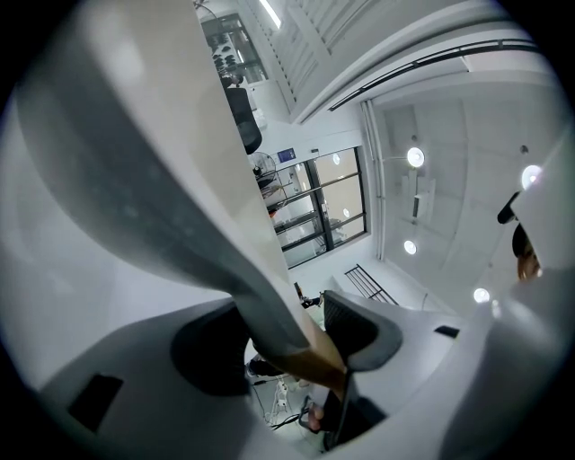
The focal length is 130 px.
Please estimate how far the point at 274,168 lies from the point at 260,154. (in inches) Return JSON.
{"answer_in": 18.4}
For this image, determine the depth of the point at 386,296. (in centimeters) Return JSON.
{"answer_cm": 401.8}
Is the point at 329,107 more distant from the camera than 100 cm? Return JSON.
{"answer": true}
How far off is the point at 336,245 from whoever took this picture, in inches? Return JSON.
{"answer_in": 213.7}
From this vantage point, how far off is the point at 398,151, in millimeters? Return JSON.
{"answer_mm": 3190}
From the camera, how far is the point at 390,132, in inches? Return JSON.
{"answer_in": 122.4}
